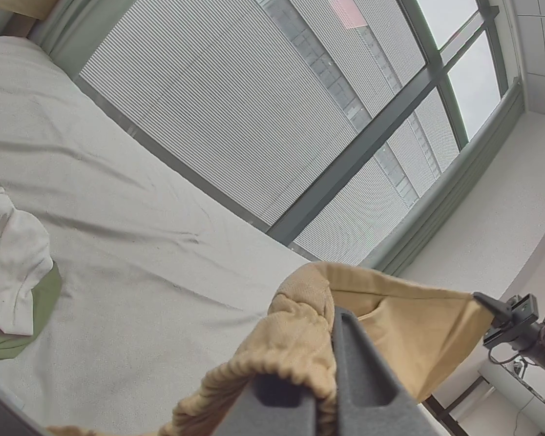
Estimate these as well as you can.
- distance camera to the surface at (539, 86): 129 cm.
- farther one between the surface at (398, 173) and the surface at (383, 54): The surface at (398, 173).
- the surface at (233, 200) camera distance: 143 cm.
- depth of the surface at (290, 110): 127 cm.
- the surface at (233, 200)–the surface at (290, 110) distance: 59 cm.
